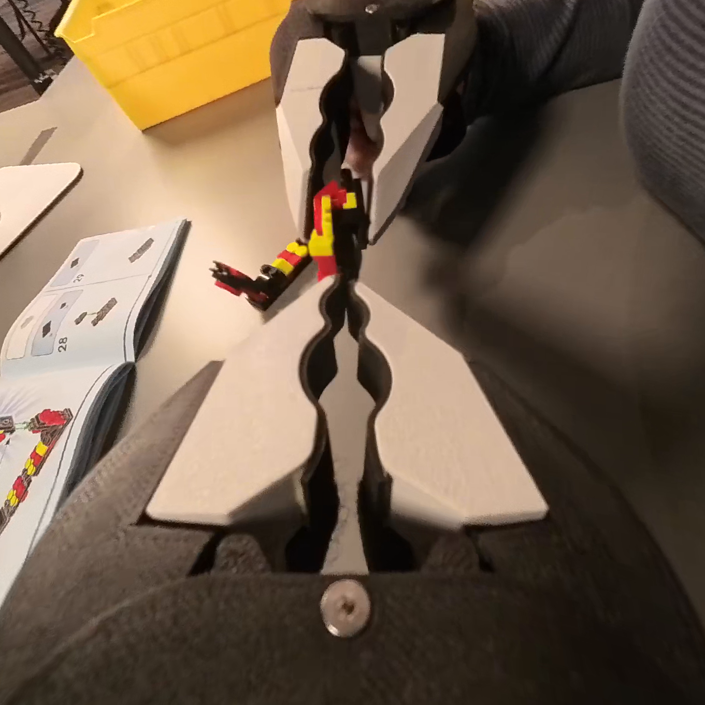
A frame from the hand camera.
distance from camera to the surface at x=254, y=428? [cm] Roughly 8.0 cm
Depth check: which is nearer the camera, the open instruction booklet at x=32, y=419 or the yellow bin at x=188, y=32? The open instruction booklet
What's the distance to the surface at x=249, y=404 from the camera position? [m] Roughly 0.085 m
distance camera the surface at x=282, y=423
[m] Roughly 0.081 m
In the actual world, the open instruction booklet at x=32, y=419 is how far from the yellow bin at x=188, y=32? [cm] Roughly 37.4 cm
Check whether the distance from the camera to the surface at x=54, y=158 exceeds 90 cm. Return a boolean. False
